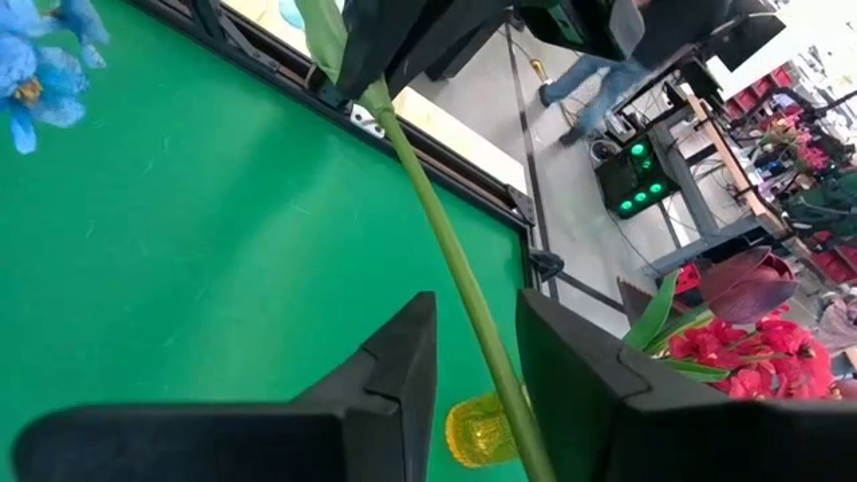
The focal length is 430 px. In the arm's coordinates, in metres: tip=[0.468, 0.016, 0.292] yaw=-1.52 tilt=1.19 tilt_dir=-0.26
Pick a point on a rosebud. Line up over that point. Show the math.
Rosebud: pixel (750, 284)
Where the gripper would land: below the picture
Gap right in the picture ≈ 0.182 m
Gap up in the picture ≈ 0.072 m
Picture right, in the arm's axes = (cos(yaw), sin(yaw)) = (cos(-1.52), sin(-1.52)) = (0.051, -0.999)
Picture up, in the arm's axes = (-sin(yaw), cos(yaw)) = (0.999, 0.051)
Move = gap right × picture right + gap up × picture up = 0.182 × (0.051, -0.999) + 0.072 × (0.999, 0.051) = (0.081, -0.178) m
New position = tip + move = (0.468, 0.016) + (0.081, -0.178) = (0.549, -0.162) m
Distance to move = √(0.081² + (-0.178)²) = 0.196 m
Lined up already (within 0.02 m)? 0.196 ≥ 0.02, so no
